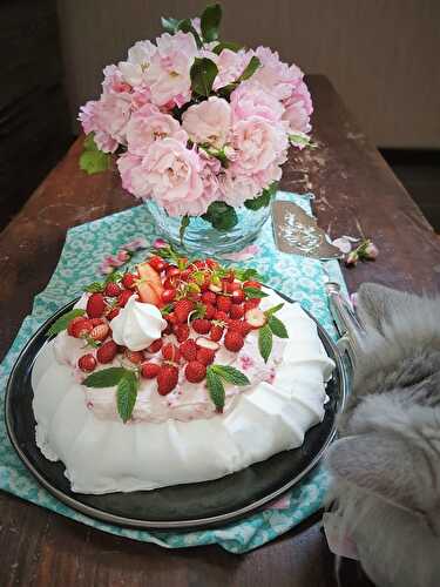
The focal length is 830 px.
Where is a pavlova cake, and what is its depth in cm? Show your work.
Location: (175, 376)
Opposite edges: (34, 409), (320, 343)
Apparent size = √((320 - 34)² + (409 - 343)²) = 294 px
Physical size ≈ 22.5 cm
Distance = focal length · physical size / apparent size = 830 · 22.5 / 294 = 63.5 cm
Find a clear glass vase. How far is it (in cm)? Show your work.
Location: (208, 233)
Opposite edges: (157, 230), (259, 230)
Apparent size = 259 - 157 = 102 px
Physical size ≈ 10.5 cm
Distance = focal length · physical size / apparent size = 830 · 10.5 / 102 = 85.4 cm
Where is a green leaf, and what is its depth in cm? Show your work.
Location: (127, 395)
Opposite edges: (123, 422), (129, 371)
Apparent size = √((129 - 123)² + (422 - 371)²) = 51 px
Physical size ≈ 3.7 cm
Distance = focal length · physical size / apparent size = 830 · 3.7 / 51 = 60.2 cm
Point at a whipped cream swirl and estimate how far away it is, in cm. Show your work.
Location: (137, 324)
Opposite edges: (113, 338), (160, 311)
Apparent size = √((160 - 113)² + (338 - 311)²) = 54 px
Physical size ≈ 4.1 cm
Distance = focal length · physical size / apparent size = 830 · 4.1 / 54 = 63.0 cm
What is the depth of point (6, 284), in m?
0.860
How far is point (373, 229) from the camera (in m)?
0.944
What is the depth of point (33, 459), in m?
0.620
